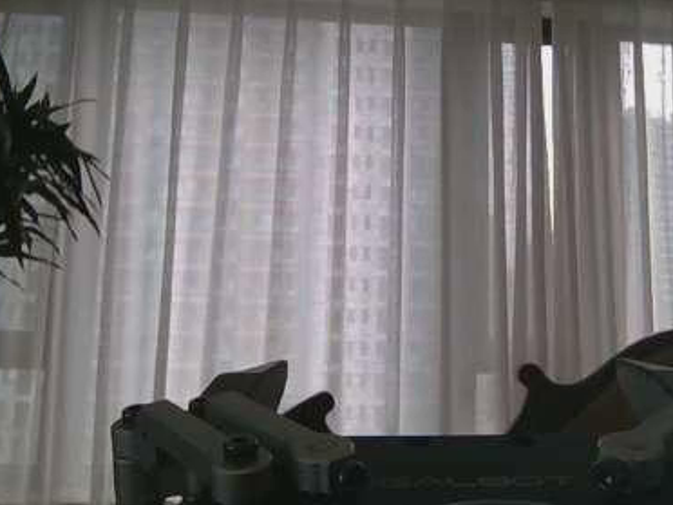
How far away from the viewer does pixel x=109, y=404 sit, in metres?
2.33
How far away from the viewer does pixel x=514, y=317 sit, in metres?
2.40
How far away from the viewer does pixel x=42, y=381 sit, in metres?
2.38
